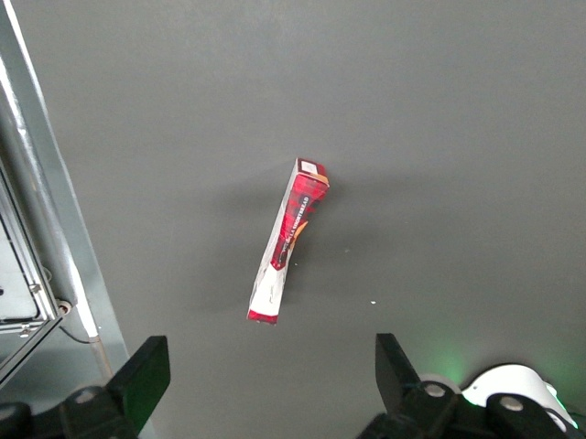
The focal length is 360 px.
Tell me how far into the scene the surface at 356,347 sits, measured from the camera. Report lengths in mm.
634 mm
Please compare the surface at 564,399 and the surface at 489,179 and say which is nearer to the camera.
the surface at 489,179
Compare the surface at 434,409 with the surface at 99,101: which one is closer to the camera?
the surface at 434,409
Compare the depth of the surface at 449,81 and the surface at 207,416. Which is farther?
the surface at 207,416
